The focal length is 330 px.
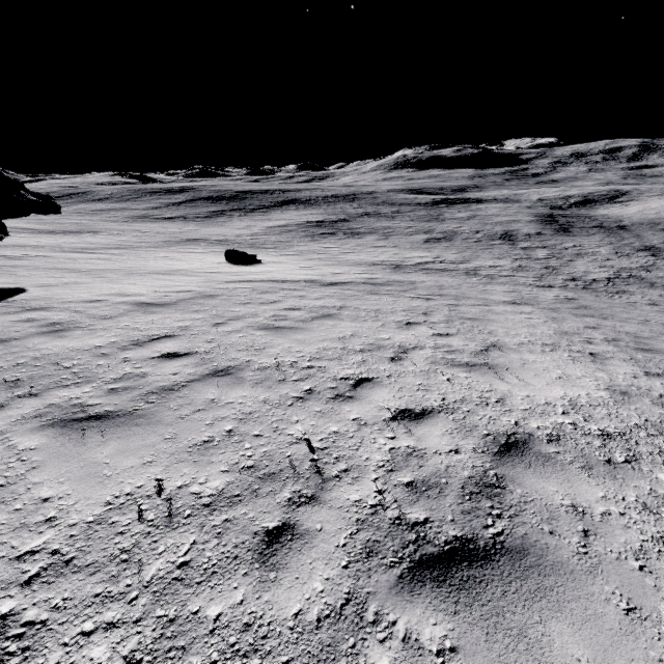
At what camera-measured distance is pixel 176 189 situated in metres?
78.4

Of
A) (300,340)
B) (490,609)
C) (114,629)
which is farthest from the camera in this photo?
(300,340)

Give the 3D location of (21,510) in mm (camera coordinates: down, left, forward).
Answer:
(1467, 2546, 2721)

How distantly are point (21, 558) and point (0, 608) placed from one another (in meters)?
0.34

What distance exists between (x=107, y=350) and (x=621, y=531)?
728cm

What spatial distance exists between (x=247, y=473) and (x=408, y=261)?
74.2ft

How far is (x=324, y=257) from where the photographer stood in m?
24.2

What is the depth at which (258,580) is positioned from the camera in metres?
2.29

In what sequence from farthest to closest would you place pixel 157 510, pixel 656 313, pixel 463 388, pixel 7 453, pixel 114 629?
1. pixel 656 313
2. pixel 463 388
3. pixel 7 453
4. pixel 157 510
5. pixel 114 629

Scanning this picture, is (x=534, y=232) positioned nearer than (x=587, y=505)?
No

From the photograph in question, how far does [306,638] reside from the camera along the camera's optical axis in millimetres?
1996

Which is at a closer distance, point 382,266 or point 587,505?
point 587,505

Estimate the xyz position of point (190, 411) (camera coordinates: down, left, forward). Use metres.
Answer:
(1.00, 1.78, 4.18)

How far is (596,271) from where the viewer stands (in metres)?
22.9

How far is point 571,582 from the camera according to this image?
238 centimetres

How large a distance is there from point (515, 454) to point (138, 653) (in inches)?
143

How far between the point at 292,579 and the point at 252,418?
2023 millimetres

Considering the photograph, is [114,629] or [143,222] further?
[143,222]

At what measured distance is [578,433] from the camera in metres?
4.13

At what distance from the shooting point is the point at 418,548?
2574mm

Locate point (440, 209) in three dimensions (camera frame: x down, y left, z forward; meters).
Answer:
(-20.44, -18.02, 55.19)

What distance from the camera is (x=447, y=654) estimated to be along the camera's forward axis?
196 centimetres

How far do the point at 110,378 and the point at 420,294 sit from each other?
1126 centimetres
